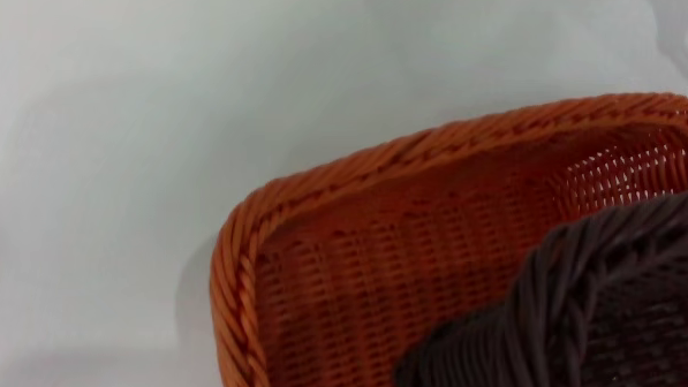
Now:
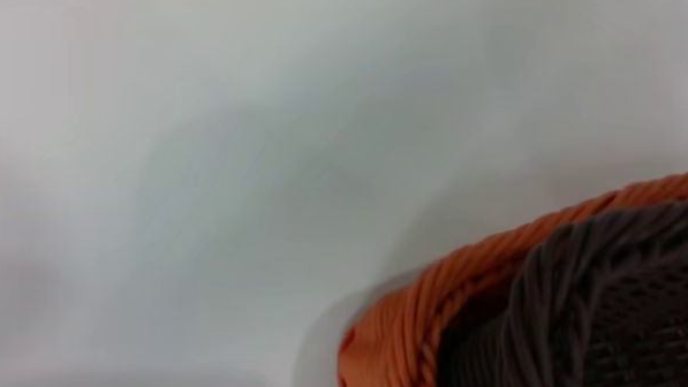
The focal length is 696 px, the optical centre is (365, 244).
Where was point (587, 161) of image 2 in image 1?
[467, 96]
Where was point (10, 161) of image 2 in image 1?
out of view
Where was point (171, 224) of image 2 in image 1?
[90, 184]
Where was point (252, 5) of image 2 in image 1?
out of view
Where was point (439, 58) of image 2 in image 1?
[318, 17]
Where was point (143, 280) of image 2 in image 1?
[72, 233]
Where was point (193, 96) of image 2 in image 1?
[95, 73]
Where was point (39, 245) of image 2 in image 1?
out of view
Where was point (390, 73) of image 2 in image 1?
[273, 35]
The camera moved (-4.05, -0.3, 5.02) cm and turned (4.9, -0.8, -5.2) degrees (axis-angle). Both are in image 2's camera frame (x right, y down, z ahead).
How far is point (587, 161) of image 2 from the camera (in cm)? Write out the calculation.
In image 1: (467, 96)
Lens distortion: small
Without the rotation = (467, 96) rotated by (-4.9, 0.8, 5.2) degrees = (486, 167)
Disparity in x = 486 - 587 = -101 px
Pixels from centre = 486 - 365 = 121 px
Depth = (focal length * move right - pixels from centre * move ahead) / disparity = (696 * (-4.05) - 121 * 5.02) / (-101) = (-2818.8 - 607.42) / (-101) = -3426.22 / (-101) = 33.9 cm
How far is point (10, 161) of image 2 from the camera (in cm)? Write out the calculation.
In image 1: out of view, so can't triangulate
Estimated depth ~ 21.8 cm
